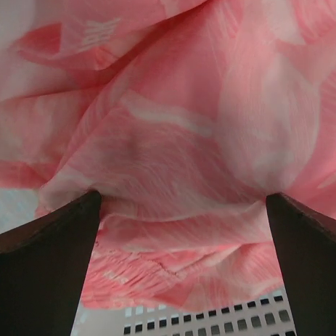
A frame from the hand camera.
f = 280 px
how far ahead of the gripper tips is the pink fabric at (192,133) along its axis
Roughly 0.7 cm ahead of the tips.
